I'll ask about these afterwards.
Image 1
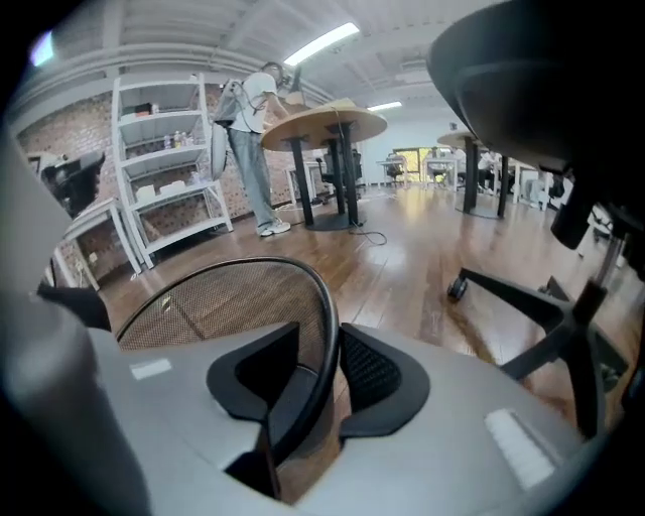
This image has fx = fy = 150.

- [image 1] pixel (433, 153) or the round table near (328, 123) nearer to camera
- the round table near (328, 123)
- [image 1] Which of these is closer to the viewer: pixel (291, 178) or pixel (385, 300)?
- pixel (385, 300)
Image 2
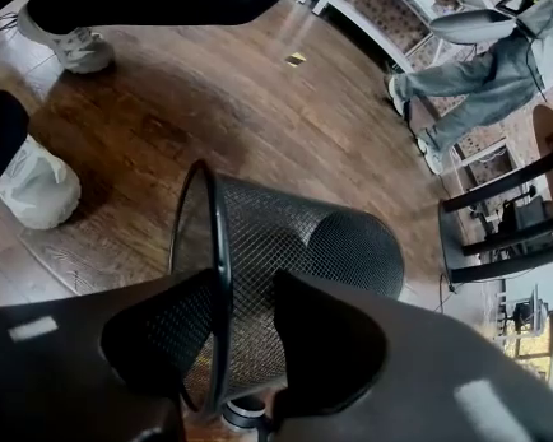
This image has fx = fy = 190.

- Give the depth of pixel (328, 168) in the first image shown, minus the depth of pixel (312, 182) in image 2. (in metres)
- 1.82 m
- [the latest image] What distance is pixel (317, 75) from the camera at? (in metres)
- 0.60 m
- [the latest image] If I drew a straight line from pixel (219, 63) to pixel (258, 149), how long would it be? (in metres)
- 0.28 m
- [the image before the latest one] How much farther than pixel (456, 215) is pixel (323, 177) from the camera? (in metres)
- 1.15 m
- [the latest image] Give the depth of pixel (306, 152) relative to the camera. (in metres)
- 0.46 m
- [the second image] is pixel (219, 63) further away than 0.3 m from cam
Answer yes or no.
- yes
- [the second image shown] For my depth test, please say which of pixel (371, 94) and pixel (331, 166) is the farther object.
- pixel (371, 94)
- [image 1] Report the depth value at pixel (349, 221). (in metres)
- 1.15 m
